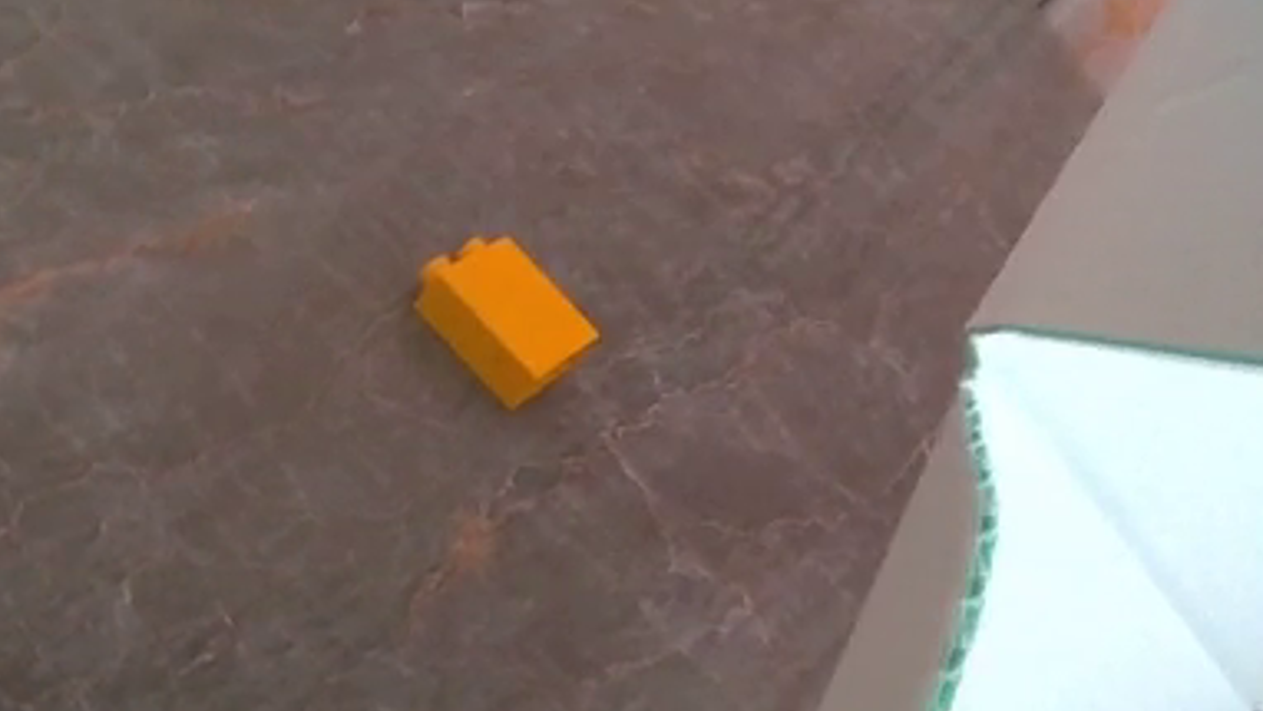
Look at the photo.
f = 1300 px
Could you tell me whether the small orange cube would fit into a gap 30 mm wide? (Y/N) N
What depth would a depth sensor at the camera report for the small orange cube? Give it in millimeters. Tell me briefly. Depth: 344 mm.
